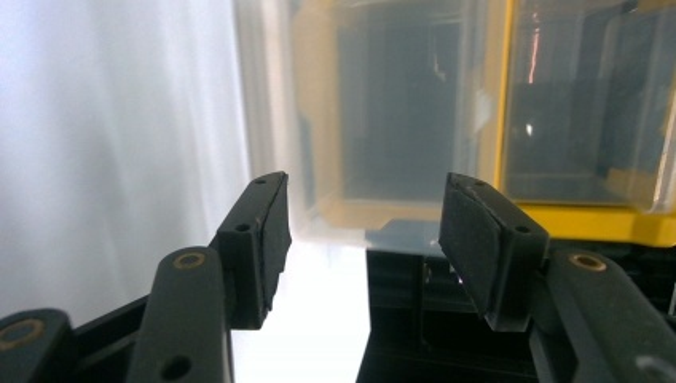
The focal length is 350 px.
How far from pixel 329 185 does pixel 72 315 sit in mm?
152

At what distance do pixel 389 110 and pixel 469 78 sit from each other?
47 mm

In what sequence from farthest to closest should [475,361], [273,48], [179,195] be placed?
[475,361]
[273,48]
[179,195]

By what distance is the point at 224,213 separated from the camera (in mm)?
148

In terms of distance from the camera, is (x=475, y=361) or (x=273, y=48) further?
(x=475, y=361)

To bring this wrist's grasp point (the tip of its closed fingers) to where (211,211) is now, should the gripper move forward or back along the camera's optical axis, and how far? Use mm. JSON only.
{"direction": "forward", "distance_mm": 27}

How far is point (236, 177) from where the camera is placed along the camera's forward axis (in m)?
0.16

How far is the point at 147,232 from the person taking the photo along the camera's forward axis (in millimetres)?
109

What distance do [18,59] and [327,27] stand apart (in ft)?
0.51

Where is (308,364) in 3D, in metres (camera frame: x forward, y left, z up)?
(0.257, 0.021, -0.129)

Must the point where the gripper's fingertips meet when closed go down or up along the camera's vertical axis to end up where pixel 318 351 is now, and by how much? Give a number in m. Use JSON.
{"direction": "down", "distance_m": 0.123}

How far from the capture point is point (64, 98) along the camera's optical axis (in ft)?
0.27

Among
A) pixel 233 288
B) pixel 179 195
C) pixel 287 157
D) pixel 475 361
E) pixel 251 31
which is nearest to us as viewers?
pixel 233 288

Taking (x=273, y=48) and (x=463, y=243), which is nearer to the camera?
(x=463, y=243)

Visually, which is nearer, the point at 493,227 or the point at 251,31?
the point at 493,227

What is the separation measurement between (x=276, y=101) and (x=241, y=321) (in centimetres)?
13.6

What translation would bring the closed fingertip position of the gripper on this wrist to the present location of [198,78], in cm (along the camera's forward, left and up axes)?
(1.7, 6.1, 4.9)

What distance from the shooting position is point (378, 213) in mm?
221

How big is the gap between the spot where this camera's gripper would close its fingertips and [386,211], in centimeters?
11.0

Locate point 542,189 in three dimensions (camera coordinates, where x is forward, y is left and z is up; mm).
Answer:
(210, -125, 1)

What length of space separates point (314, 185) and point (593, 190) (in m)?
0.17

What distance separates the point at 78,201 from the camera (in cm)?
8.8

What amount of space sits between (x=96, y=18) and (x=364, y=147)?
15.3cm

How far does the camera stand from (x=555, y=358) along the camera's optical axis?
64mm

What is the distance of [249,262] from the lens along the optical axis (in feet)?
0.25

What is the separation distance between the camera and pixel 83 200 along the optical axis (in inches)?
3.50

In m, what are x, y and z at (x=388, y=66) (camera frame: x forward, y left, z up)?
(0.203, -0.030, 0.073)
